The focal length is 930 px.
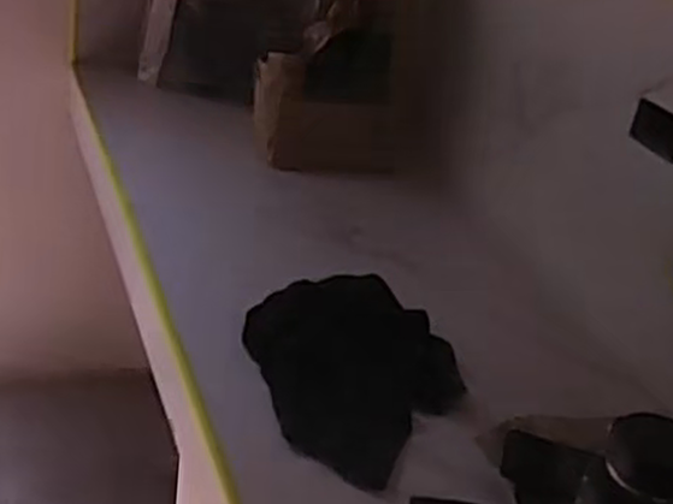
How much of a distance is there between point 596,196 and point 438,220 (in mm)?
364

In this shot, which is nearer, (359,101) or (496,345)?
(496,345)

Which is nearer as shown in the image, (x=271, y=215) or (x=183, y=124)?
(x=271, y=215)

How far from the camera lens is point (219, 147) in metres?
1.897

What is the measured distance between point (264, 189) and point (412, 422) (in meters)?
0.729

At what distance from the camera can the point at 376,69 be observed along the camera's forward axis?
178.0 cm

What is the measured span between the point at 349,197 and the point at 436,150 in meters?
0.207

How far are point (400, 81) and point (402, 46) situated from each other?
70 mm

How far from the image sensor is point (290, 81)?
5.779 feet

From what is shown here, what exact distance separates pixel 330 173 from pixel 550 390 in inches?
24.64

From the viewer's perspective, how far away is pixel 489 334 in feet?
4.932

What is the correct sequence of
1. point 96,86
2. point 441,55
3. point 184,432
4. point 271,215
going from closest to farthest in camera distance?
point 184,432 < point 271,215 < point 441,55 < point 96,86

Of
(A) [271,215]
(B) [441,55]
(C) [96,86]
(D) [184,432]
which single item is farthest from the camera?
(C) [96,86]

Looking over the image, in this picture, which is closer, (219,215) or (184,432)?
(184,432)

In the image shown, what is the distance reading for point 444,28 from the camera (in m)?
1.796

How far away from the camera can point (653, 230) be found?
1.322m

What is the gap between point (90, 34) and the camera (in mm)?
2221

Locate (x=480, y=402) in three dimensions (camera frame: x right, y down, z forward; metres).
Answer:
(0.230, 0.239, 1.471)

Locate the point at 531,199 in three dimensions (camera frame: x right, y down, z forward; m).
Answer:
(0.308, -0.084, 1.459)

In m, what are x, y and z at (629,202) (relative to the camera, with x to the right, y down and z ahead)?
(0.429, -0.072, 1.354)

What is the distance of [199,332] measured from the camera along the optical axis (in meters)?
1.263

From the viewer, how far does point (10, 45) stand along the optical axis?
7.791 ft

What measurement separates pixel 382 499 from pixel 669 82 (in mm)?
699
